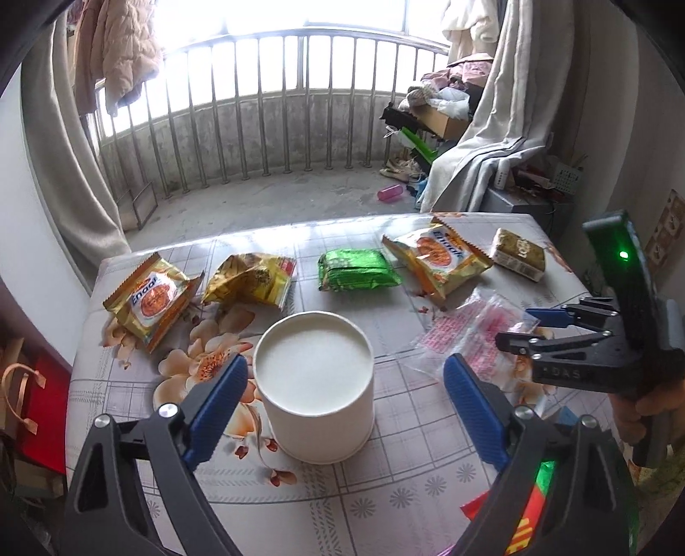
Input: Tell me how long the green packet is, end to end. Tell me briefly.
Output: Around 70 mm, longest side.
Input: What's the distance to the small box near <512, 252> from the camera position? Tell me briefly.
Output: I'd say 271 mm.
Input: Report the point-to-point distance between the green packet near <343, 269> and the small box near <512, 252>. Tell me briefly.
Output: They're about 210 mm apart.
